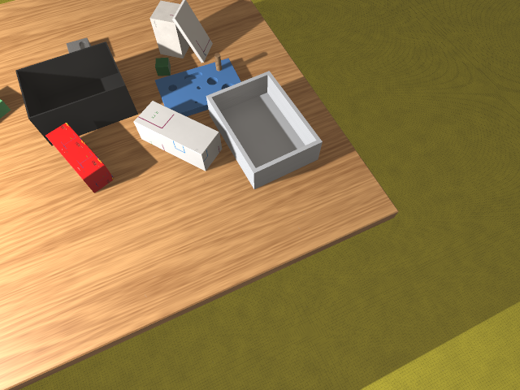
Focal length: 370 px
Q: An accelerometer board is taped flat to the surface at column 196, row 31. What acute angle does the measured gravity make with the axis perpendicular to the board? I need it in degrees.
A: 65°
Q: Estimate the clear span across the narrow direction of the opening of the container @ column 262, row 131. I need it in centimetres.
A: 11.7 centimeters
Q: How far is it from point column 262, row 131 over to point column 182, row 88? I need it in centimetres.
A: 18.7 centimeters
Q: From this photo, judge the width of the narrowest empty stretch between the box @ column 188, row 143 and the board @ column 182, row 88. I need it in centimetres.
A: 0.5 centimeters
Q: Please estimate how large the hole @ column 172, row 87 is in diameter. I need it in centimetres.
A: 1.7 centimeters
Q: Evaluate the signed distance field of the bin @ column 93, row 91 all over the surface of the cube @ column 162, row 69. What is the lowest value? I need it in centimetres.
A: 6.8 centimeters
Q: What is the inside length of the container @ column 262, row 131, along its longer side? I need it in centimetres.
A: 17.2 centimeters
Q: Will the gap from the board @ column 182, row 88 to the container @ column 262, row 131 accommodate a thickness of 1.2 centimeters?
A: No
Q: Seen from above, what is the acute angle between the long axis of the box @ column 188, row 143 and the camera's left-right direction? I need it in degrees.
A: 29°
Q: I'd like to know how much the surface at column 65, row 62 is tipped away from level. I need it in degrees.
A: 90°
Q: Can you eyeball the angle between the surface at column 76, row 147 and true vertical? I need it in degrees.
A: 90°
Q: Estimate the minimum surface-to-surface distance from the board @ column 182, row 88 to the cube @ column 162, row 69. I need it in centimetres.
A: 1.5 centimeters
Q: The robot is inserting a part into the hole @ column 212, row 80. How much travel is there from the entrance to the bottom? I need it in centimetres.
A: 1.0 centimeters
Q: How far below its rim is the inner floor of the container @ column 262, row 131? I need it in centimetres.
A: 4.8 centimeters
